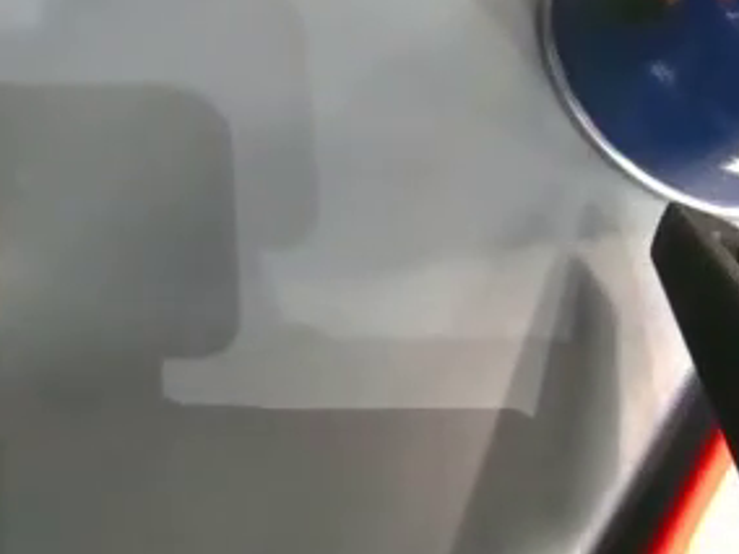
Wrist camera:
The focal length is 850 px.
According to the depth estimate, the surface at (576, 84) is 146 millimeters from the camera.
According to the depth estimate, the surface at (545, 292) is 140 millimeters from the camera.
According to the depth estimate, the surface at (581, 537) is 133 millimeters from the camera.
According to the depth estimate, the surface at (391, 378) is 132 millimeters from the camera.
